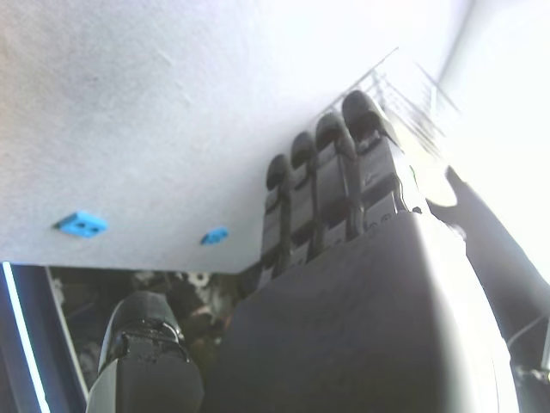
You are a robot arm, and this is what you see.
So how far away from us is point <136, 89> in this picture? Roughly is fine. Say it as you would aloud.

Twenty-one centimetres

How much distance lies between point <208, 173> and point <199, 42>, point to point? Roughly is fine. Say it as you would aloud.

Seventeen centimetres

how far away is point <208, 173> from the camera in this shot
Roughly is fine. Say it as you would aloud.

Thirty-five centimetres

